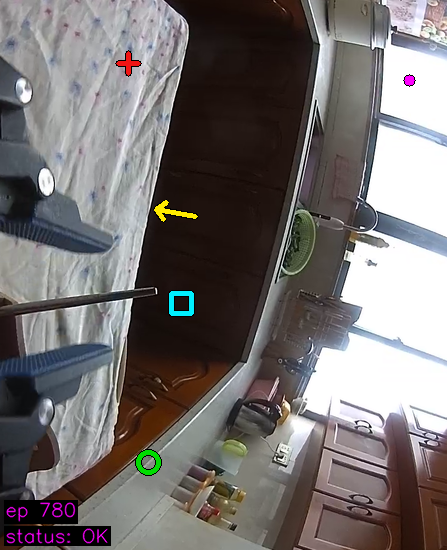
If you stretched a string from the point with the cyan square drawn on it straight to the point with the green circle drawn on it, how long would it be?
~2.6 feet
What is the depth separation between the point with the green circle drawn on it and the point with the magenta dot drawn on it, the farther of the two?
~3.0 feet
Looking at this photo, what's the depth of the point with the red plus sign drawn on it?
~1.0 feet
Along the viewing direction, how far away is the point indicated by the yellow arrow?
~4.5 feet
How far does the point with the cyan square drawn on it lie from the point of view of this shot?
~4.5 feet
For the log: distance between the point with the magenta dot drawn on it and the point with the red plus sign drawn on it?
~6.8 feet
